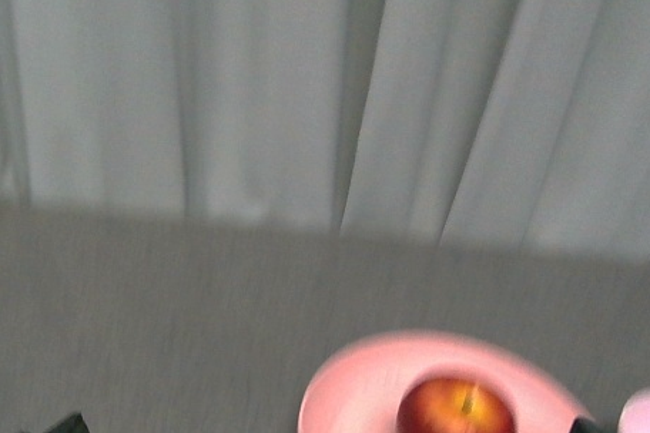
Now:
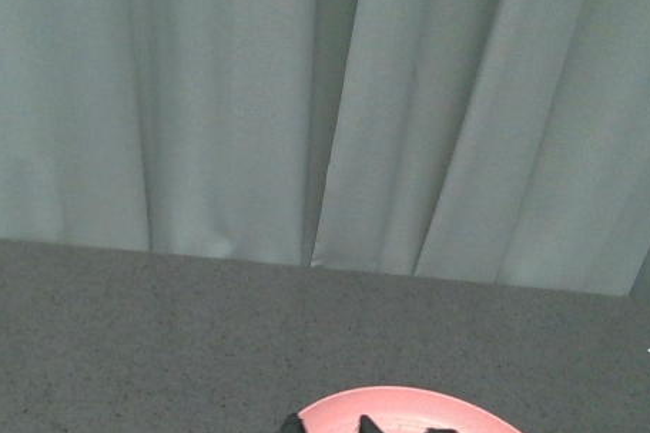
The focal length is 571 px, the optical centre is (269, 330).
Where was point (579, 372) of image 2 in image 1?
[603, 326]
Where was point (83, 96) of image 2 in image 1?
[123, 64]
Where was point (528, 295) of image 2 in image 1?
[553, 255]
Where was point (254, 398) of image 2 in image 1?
[291, 347]
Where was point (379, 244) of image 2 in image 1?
[408, 206]
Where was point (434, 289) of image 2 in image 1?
[460, 250]
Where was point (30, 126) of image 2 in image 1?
[73, 94]
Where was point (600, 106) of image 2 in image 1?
[629, 64]
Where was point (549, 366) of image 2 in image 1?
[573, 321]
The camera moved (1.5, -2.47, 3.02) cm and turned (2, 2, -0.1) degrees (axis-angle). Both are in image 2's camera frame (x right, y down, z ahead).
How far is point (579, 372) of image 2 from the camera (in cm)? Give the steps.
Match in image 1: (603, 326)
Lens distortion: small
With the camera's turn undone = (603, 326) rotated by (-2, -2, 0.1) degrees = (577, 346)
Disparity in y = 346 − 372 = -26 px
Pixels from centre = 346 − 330 = 16 px
Depth = (focal length × move down − pixels from centre × move ahead) / disparity = (571 × (-2.47) − 16 × 3.02) / (-26) = (-1410.37 − 48.32) / (-26) = -1458.69 / (-26) = 56.1 cm
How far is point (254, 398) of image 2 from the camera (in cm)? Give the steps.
Match in image 1: (291, 347)
Lens distortion: small
With the camera's turn undone = (291, 347) rotated by (-2, -2, 0.1) degrees = (271, 367)
Disparity in y = 367 − 398 = -31 px
Pixels from centre = 367 − 330 = 37 px
Depth = (focal length × move down − pixels from centre × move ahead) / disparity = (571 × (-2.47) − 37 × 3.02) / (-31) = (-1410.37 − 111.74) / (-31) = -1522.11 / (-31) = 49.1 cm
